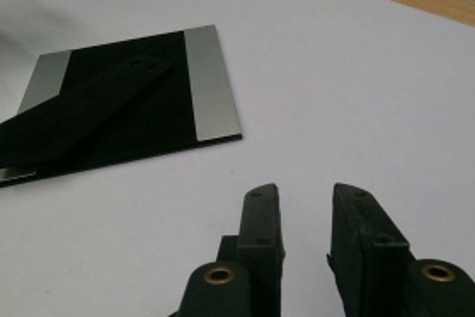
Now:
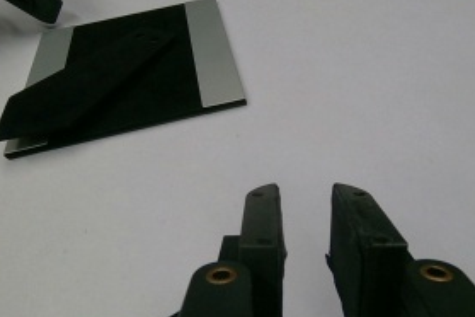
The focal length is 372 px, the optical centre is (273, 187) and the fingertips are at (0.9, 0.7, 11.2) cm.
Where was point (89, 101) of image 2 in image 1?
[82, 130]
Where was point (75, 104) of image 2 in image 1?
[67, 134]
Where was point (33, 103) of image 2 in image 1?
[24, 130]
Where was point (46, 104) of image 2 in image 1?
[37, 133]
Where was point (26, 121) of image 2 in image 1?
[16, 150]
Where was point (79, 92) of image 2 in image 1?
[72, 121]
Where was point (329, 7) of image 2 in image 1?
[328, 40]
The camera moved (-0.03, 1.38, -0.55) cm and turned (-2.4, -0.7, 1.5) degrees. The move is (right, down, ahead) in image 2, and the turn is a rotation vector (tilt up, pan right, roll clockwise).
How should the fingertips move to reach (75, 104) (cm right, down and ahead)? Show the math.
Match in image 1: (67, 134)
Lens distortion: small
Without the rotation = (67, 134) rotated by (2.4, 0.7, -1.5) degrees = (70, 124)
Shift in y = 124 - 104 = 20 px
Pixels from centre = 124 - 187 = -63 px
Depth = (focal length × move down - pixels from centre × move ahead) / shift = (372 × 1.38 - (-63) × (-0.55)) / 20 = (513.36 - 34.65) / 20 = 478.71 / 20 = 23.9 cm
Right of the camera = (x - centre x) × depth / focal length = (75 - 273) × 23.9 / 372 = -12.7 cm
Down from the camera = (y - centre y) × depth / focal length = (104 - 187) × 23.9 / 372 = -5.3 cm
From the fingertips = (right, down, depth) - fingertips = (-12.7, -5.3, 23.9) - (0.9, 0.7, 11.2) = (-13.6, -6.0, 12.7) cm
Between the fingers? no
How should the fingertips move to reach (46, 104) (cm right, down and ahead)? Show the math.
Match in image 1: (37, 133)
Lens distortion: small
Without the rotation = (37, 133) rotated by (2.4, 0.7, -1.5) degrees = (40, 124)
Shift in y = 124 - 104 = 20 px
Pixels from centre = 124 - 187 = -63 px
Depth = (focal length × move down - pixels from centre × move ahead) / shift = (372 × 1.38 - (-63) × (-0.55)) / 20 = (513.36 - 34.65) / 20 = 478.71 / 20 = 23.9 cm
Right of the camera = (x - centre x) × depth / focal length = (46 - 273) × 23.9 / 372 = -14.6 cm
Down from the camera = (y - centre y) × depth / focal length = (104 - 187) × 23.9 / 372 = -5.3 cm
From the fingertips = (right, down, depth) - fingertips = (-14.6, -5.3, 23.9) - (0.9, 0.7, 11.2) = (-15.5, -6.0, 12.7) cm
Between the fingers? no
